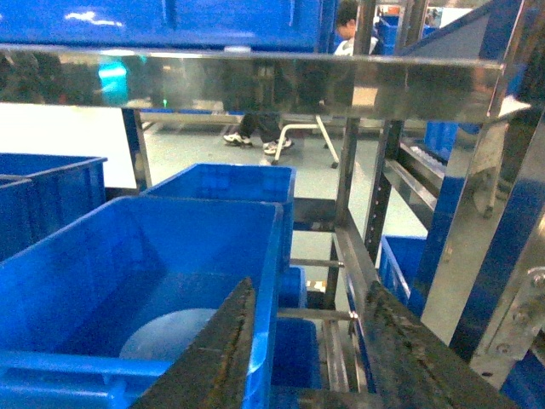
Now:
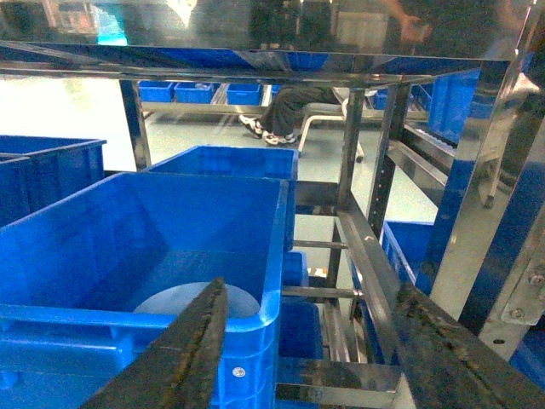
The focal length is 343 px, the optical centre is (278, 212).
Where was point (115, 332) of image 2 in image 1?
[107, 379]
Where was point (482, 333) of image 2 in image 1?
[472, 364]
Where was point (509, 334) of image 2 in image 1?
[497, 367]
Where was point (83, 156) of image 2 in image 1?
[84, 174]
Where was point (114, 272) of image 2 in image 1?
[112, 296]
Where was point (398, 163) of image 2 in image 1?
[394, 184]
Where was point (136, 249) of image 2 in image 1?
[134, 271]
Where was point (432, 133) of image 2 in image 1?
[427, 151]
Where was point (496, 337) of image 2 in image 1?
[484, 370]
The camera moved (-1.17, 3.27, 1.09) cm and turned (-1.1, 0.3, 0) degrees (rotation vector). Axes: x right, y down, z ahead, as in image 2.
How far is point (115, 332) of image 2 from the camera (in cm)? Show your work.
Same point in image 1: (107, 379)
Lens distortion: small
With the camera's turn undone = (107, 379) rotated by (1.1, -0.3, 0) degrees = (106, 371)
Parallax in y = 371 − 332 = 39 px
Pixels from centre = 371 − 212 = 159 px
Depth = (focal length × move down − pixels from centre × move ahead) ÷ parallax = (343 × 3.27 − 159 × 1.09) ÷ 39 = (1121.61 − 173.31) ÷ 39 = 948.3 ÷ 39 = 24.3 cm
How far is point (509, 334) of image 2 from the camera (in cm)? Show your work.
Same point in image 1: (497, 367)
Lens distortion: small
With the camera's turn undone = (497, 367) rotated by (1.1, -0.3, 0) degrees = (493, 359)
Parallax in y = 359 − 334 = 25 px
Pixels from centre = 359 − 212 = 147 px
Depth = (focal length × move down − pixels from centre × move ahead) ÷ parallax = (343 × 3.27 − 147 × 1.09) ÷ 25 = (1121.61 − 160.23) ÷ 25 = 961.38 ÷ 25 = 38.5 cm
